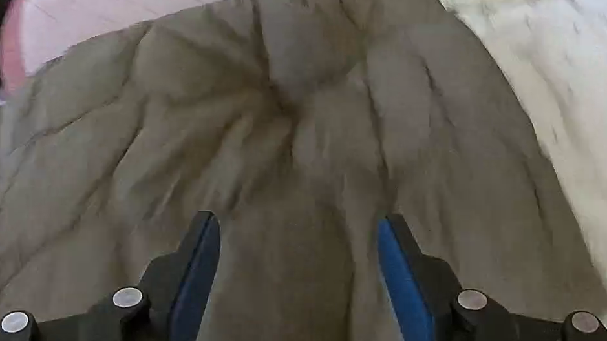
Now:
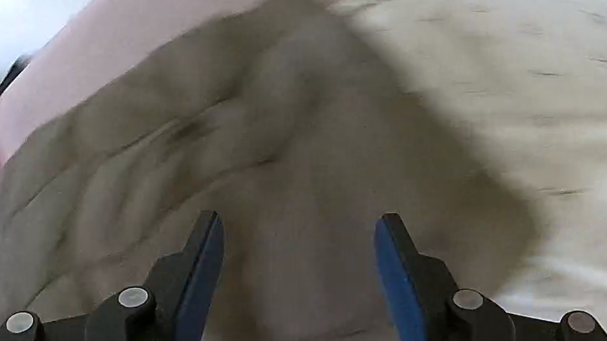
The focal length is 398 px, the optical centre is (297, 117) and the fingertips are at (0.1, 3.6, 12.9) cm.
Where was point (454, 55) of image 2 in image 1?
[541, 98]
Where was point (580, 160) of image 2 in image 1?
out of view
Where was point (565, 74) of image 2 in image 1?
out of view
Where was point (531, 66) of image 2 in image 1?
out of view
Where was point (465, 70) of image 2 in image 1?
[549, 118]
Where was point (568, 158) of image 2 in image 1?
out of view
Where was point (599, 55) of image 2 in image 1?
out of view
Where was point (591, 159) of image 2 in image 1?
out of view
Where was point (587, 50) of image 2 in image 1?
out of view
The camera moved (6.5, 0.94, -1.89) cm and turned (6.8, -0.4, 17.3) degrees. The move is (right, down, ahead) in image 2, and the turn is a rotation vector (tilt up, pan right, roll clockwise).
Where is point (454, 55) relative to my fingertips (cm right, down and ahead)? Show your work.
In image 1: (541, 98)
Lens distortion: too large to triangulate
Depth ≈ 30.0 cm
Right of the camera ≈ 12.6 cm
Down from the camera ≈ -5.0 cm
Offset = (right, down, depth) − fingertips = (12.6, -5.0, 30.0) − (0.1, 3.6, 12.9) = (12.5, -8.6, 17.1) cm
If I closed now, would that point be between the fingertips? no
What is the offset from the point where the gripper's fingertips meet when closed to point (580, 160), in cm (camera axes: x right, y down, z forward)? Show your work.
In image 1: out of view, so can't triangulate
Depth ≈ 17.9 cm
Right of the camera ≈ 15.7 cm
Down from the camera ≈ 2.4 cm
Offset = (right, down, depth) − fingertips = (15.7, 2.4, 17.9) − (0.1, 3.6, 12.9) = (15.6, -1.2, 5.0) cm
If I closed now, would that point be between the fingertips? no
